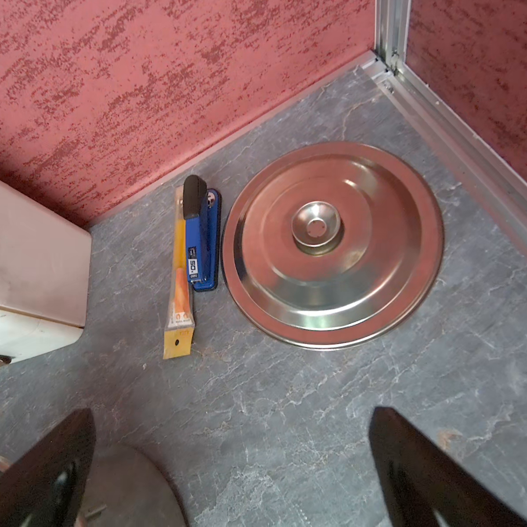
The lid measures 26.0 centimeters across.
